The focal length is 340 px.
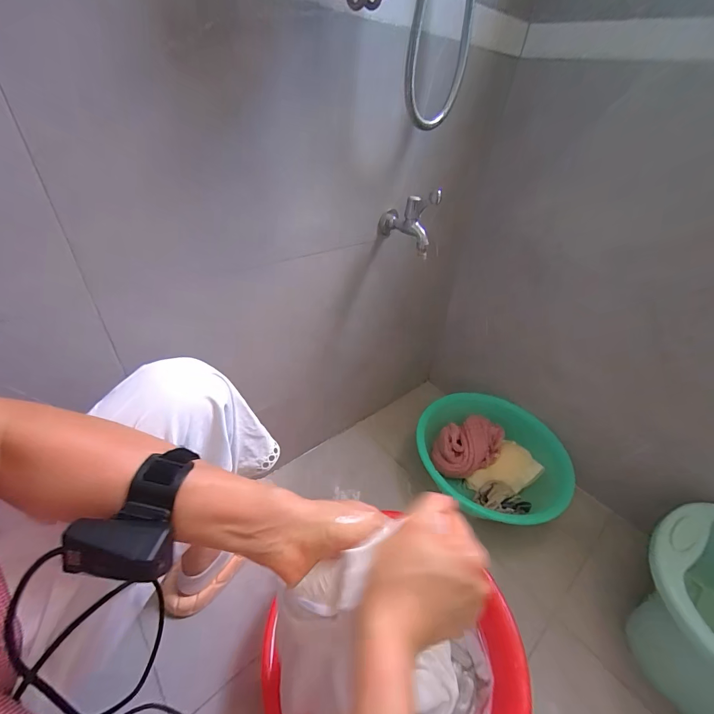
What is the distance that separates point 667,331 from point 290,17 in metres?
0.906

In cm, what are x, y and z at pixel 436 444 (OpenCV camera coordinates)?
(19.8, 21.8, 85.6)

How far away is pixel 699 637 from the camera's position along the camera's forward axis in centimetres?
51.5

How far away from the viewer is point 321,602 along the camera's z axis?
0.273m

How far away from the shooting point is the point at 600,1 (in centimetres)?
58.2

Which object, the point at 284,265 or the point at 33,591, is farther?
the point at 284,265

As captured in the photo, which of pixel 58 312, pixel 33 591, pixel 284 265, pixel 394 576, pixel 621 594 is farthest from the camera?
pixel 621 594

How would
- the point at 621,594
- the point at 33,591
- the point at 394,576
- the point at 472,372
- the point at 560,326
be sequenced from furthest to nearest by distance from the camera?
the point at 472,372
the point at 560,326
the point at 621,594
the point at 33,591
the point at 394,576

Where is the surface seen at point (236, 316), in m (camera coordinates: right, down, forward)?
(-0.194, -0.065, 0.553)

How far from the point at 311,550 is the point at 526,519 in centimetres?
59.7

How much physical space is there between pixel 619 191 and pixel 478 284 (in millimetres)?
308

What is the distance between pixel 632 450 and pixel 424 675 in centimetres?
71.2

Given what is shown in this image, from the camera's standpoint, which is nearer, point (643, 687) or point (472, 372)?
point (643, 687)

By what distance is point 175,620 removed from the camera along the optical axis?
23.96 inches

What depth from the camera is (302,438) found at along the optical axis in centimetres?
83.1

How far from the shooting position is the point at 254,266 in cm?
52.6

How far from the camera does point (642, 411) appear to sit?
0.834 meters

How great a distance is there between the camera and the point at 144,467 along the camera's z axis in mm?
269

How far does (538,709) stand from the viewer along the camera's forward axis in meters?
0.568

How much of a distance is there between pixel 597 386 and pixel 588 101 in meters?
0.626

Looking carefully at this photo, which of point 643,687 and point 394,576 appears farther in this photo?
point 643,687

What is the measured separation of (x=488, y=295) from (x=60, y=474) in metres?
0.852

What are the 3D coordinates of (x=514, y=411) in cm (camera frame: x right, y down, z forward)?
(41.7, 14.4, 91.1)
